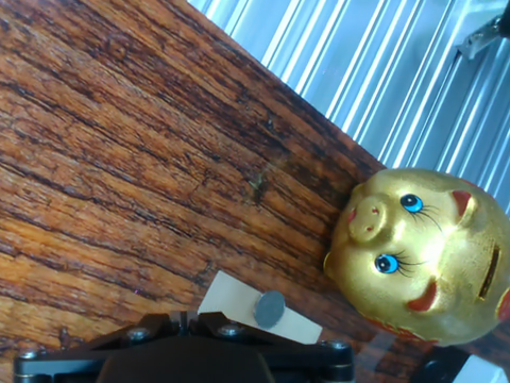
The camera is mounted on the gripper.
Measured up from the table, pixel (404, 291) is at 8.9cm.
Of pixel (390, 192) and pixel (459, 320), pixel (390, 192) is lower.
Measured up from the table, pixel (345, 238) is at 4.6cm.
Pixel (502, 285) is 12.2cm above the table.
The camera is 27.7cm above the table.
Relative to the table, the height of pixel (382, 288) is 7.7cm.
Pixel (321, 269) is 0.0cm above the table.
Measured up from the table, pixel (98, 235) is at 0.0cm.
